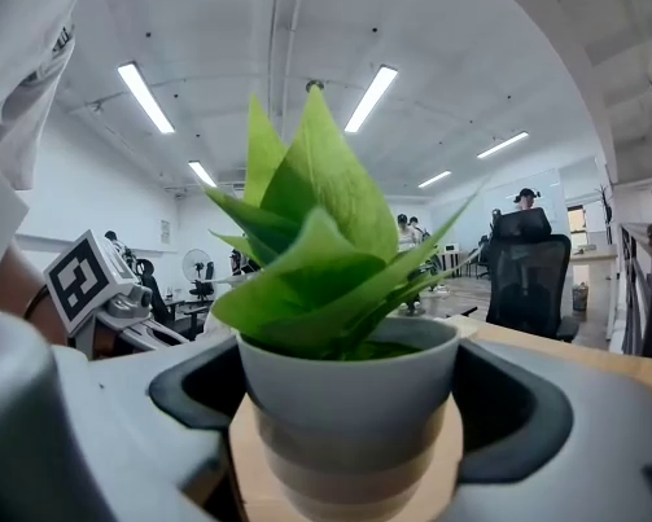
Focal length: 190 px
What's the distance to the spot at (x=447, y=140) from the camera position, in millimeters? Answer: 3825
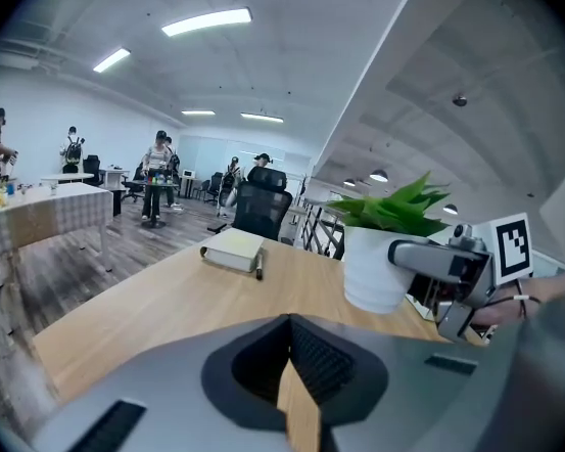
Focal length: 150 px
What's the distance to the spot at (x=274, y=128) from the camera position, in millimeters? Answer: 4876
